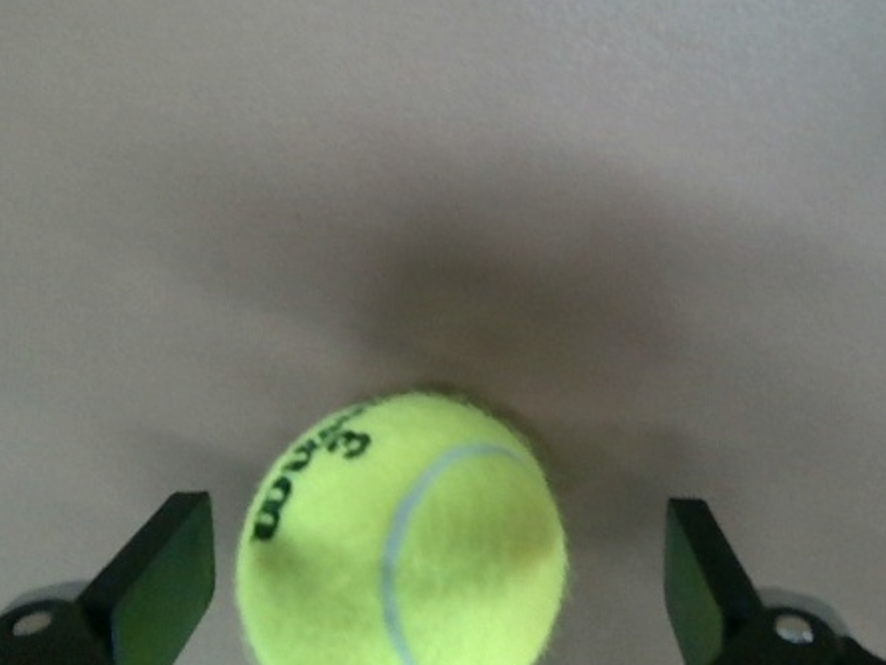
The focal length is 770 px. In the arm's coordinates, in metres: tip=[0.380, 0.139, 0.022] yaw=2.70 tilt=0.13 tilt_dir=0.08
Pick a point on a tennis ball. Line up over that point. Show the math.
Tennis ball: pixel (403, 552)
Going straight down, the gripper lands at: (446, 516)
Gap right in the picture ≈ -0.002 m
Gap up in the picture ≈ 0.011 m (measured parallel to the ground, though from here the point appears below the landing spot)
Picture right, in the arm's axes = (cos(yaw), sin(yaw)) = (cos(2.70), sin(2.70)) = (-0.904, 0.427)
Picture up, in the arm's axes = (-sin(yaw), cos(yaw)) = (-0.427, -0.904)
Move = gap right * picture right + gap up * picture up = -0.002 * (-0.904, 0.427) + 0.011 * (-0.427, -0.904) = (-0.003, -0.011) m
New position = tip + move = (0.380, 0.139) + (-0.003, -0.011) = (0.377, 0.128) m
Distance to move = sqrt((-0.003)^2 + (-0.011)^2) = 0.011 m
Lined up already (within 0.02 m)? 0.011 < 0.02, so yes
